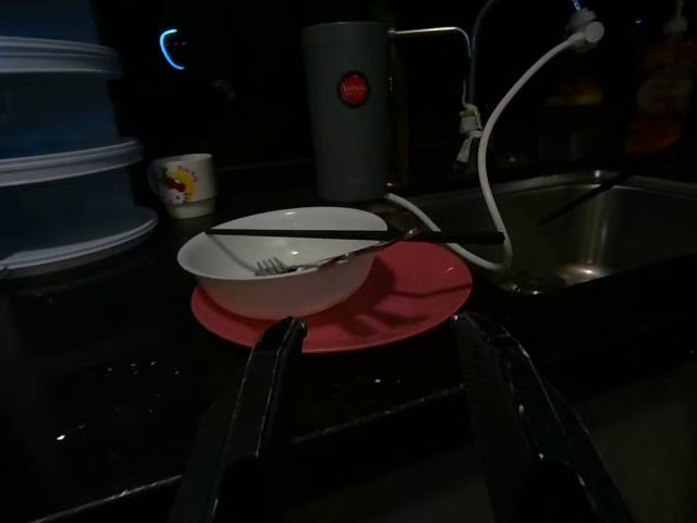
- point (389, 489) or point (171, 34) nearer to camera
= point (389, 489)
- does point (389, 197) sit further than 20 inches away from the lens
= yes
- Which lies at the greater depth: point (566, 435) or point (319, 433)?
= point (319, 433)
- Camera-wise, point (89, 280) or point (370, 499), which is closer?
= point (370, 499)
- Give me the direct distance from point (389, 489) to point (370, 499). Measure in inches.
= 0.5
